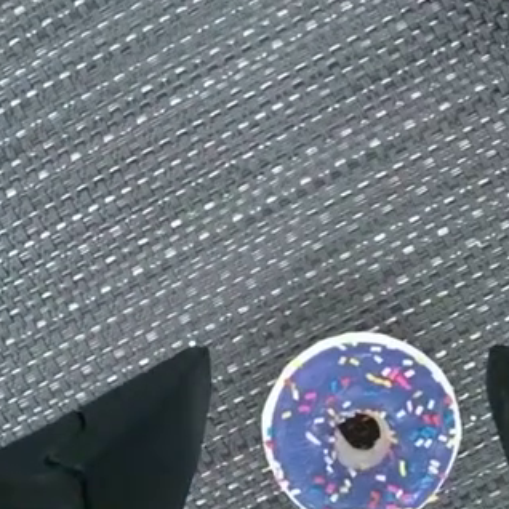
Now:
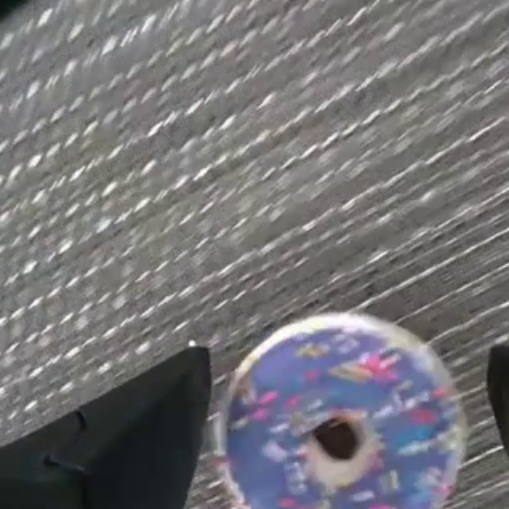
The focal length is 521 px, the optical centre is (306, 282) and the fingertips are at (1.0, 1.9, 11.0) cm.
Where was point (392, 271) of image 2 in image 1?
[414, 292]
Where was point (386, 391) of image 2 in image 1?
[401, 398]
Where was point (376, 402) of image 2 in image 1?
[393, 406]
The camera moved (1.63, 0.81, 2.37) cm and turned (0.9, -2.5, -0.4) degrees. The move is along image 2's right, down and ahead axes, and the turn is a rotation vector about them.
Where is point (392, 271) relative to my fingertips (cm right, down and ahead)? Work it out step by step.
Same point in image 1: (414, 292)
Lens distortion: small
With the camera's turn undone = (414, 292) rotated by (-0.9, 2.5, 0.4) degrees = (438, 301)
Disparity in x = 438 - 392 = 46 px
Pixels from centre = 438 - 306 = 132 px
Depth = (focal length × move right - pixels from centre × move ahead) / disparity = (521 × 1.63 - 132 × 2.37) / 46 = (849.23 - 312.84) / 46 = 536.39 / 46 = 11.7 cm
Right of the camera = (x - centre x) × depth / focal length = (392 - 306) × 11.7 / 521 = 1.9 cm
Down from the camera = (y - centre y) × depth / focal length = (271 - 282) × 11.7 / 521 = -0.2 cm
From the fingertips = (right, down, depth) - fingertips = (1.9, -0.2, 11.7) - (1.0, 1.9, 11.0) = (0.9, -2.1, 0.7) cm
Between the fingers? maybe
